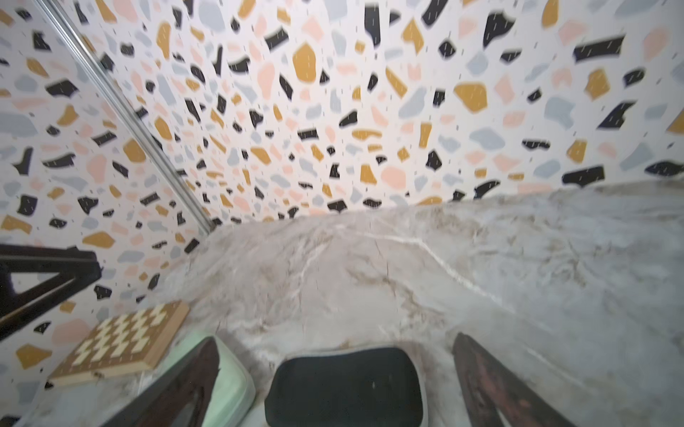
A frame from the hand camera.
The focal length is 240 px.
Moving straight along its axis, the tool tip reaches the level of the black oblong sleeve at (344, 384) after 96 millimeters.
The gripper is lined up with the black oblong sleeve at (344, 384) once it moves 7 millimeters to the right and 192 millimeters down.
